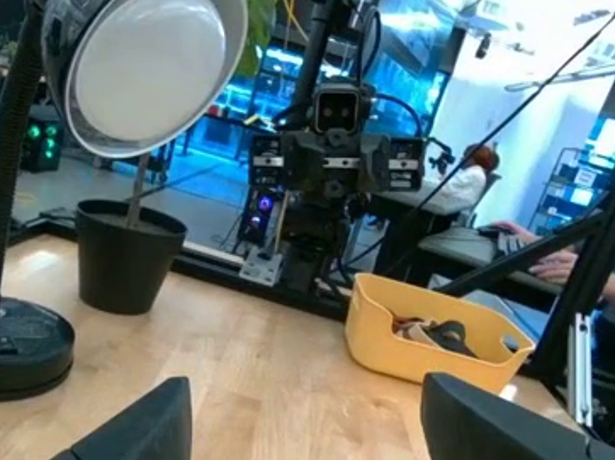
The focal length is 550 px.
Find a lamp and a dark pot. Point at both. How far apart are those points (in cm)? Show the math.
Lamp: pixel (133, 46), depth ~ 28.8 cm
Dark pot: pixel (124, 255), depth ~ 55.1 cm
Difference in the image plane ~ 11.2 cm
Depth difference = 55.1 - 28.8 = 26.3 cm
Total distance = sqrt(difference in the image plane**2 + depth difference**2) = sqrt(11.2**2 + 26.3**2) = 28.6 cm
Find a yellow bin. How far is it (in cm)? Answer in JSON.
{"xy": [389, 355], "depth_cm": 61.2}
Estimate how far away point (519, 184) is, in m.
4.622
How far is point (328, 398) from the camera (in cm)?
54.0
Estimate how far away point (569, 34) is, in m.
4.337
